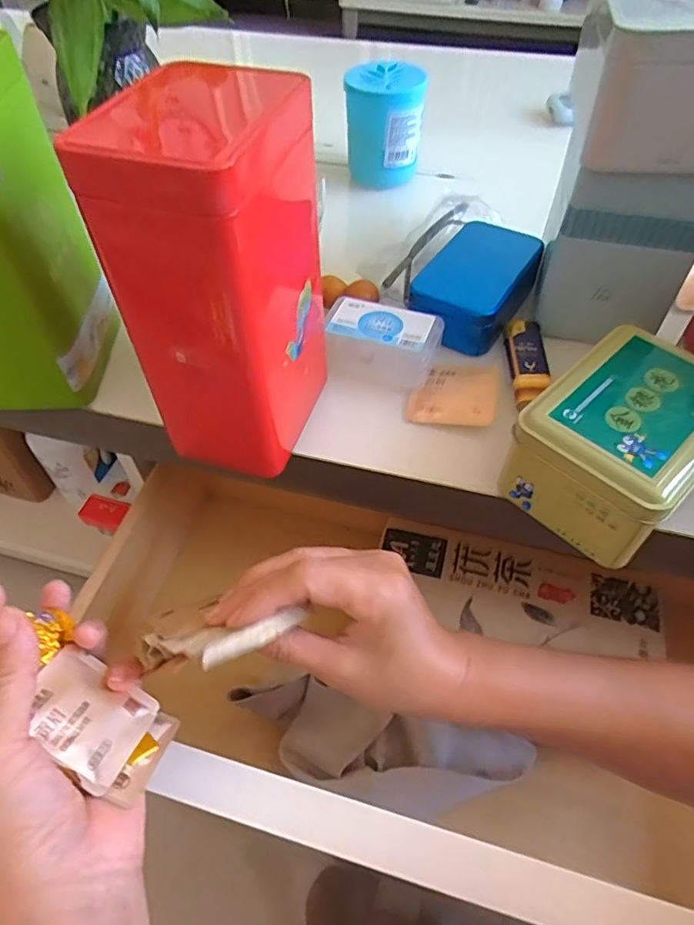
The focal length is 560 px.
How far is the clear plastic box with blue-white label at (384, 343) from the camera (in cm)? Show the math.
Endpoints: (325, 320), (439, 345)
True span ≈ 7.9 cm
Span in pixels = sqrt((439 - 325)^2 + (345 - 320)^2) = 117 px
Distance = focal length * true span / span in pixels = 560 * 7.9 / 117 = 37.8 cm
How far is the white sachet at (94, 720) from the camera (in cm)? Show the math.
Endpoints: (38, 672), (139, 743)
True span ≈ 5.6 cm
Span in pixels = sqrt((139 - 38)^2 + (743 - 672)^2) = 123 px
Distance = focal length * true span / span in pixels = 560 * 5.6 / 123 = 25.5 cm
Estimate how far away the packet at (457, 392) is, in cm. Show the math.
Endpoints: (409, 396), (498, 400)
True span ≈ 5.8 cm
Span in pixels = sqrt((498 - 409)^2 + (400 - 396)^2) = 89 px
Distance = focal length * true span / span in pixels = 560 * 5.8 / 89 = 36.5 cm
